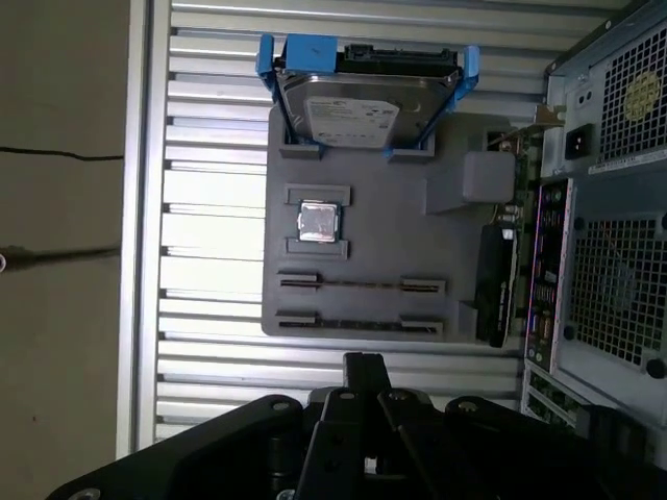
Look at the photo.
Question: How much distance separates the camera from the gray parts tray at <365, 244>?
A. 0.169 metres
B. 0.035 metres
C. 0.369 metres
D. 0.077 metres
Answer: C.

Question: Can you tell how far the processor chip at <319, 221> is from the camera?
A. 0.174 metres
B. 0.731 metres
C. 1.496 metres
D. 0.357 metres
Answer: D.

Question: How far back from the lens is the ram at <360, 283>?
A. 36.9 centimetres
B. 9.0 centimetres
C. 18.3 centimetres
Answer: A.

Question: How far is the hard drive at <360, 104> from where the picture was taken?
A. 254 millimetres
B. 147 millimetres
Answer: A.

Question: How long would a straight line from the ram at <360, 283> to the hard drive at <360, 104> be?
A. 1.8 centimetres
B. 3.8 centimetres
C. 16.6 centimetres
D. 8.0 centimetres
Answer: C.

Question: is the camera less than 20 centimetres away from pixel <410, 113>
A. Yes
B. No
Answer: B.

